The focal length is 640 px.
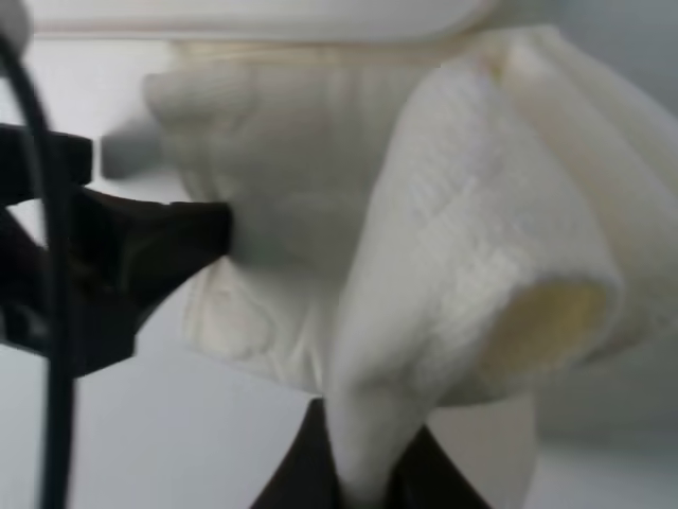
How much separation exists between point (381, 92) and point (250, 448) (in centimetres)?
17.1

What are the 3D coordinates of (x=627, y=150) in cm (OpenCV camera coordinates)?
(7.5, -2.8, 17.1)

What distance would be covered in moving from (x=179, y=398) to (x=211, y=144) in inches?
5.15

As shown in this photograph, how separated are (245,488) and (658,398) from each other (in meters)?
0.19

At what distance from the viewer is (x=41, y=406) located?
0.39 meters

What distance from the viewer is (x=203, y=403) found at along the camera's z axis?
11.95 inches

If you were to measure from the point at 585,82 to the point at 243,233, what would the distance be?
137mm

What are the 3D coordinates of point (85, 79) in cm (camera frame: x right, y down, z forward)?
(-11.2, -7.8, 28.6)

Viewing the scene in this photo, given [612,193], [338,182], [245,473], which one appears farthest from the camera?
[245,473]

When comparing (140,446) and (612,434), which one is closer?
(612,434)

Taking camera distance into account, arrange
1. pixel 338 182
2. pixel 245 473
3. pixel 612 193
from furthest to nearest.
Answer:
pixel 245 473, pixel 338 182, pixel 612 193

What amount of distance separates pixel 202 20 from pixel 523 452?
189mm

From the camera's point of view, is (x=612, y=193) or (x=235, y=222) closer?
(x=612, y=193)

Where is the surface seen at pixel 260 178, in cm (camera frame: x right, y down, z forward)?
(-3.1, -2.9, 24.4)

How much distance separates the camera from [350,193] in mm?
228

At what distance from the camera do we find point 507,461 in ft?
0.72

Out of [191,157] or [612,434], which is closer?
[612,434]

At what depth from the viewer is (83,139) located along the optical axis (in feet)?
0.94

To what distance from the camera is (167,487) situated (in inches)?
13.47

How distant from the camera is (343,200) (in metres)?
0.23

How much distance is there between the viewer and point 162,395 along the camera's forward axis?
321 millimetres

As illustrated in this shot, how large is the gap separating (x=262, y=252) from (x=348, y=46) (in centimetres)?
8.6

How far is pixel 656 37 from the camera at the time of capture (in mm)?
162
